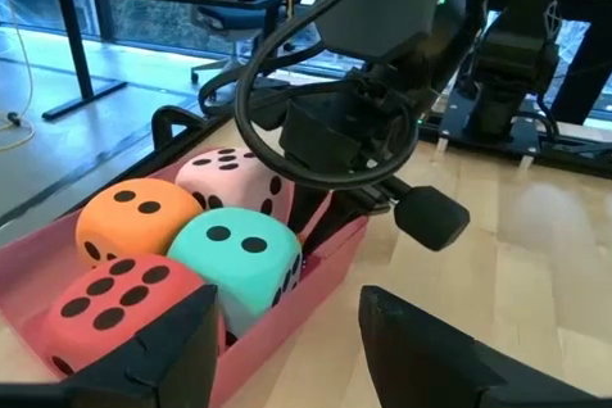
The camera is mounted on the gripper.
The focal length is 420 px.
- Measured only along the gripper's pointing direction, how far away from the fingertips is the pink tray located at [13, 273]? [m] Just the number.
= 0.195
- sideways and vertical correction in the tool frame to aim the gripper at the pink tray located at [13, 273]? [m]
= left: 0.194, then down: 0.085
